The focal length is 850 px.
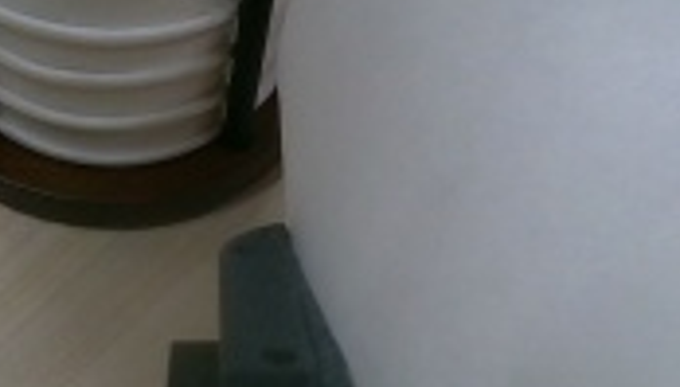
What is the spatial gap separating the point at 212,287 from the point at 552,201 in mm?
135

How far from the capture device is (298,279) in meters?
0.10

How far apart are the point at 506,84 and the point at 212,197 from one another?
0.13 meters

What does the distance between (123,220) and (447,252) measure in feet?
0.44

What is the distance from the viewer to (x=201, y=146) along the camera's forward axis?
0.20 meters

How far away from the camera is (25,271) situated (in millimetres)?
189

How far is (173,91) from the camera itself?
0.18 metres

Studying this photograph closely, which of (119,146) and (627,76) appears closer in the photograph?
(627,76)

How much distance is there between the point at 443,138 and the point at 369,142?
0.47 inches

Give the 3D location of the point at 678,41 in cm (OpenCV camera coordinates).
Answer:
(2.9, -1.3, 7.8)

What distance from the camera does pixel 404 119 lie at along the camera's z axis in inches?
3.57

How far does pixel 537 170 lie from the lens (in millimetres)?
75

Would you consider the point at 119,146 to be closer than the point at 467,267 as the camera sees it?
No

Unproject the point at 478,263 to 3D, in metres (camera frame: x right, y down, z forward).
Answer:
(0.011, 0.006, 0.074)

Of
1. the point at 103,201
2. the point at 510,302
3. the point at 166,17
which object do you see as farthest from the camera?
the point at 103,201

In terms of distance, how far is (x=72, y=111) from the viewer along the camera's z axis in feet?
0.60

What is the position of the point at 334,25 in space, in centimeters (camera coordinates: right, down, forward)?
(-0.1, -2.3, 12.1)

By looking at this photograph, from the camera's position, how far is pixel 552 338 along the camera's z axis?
0.213 ft

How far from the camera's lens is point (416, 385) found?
0.07 metres

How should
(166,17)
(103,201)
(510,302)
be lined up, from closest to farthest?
(510,302) → (166,17) → (103,201)

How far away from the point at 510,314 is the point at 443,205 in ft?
0.05

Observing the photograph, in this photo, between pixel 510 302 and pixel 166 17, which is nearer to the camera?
pixel 510 302
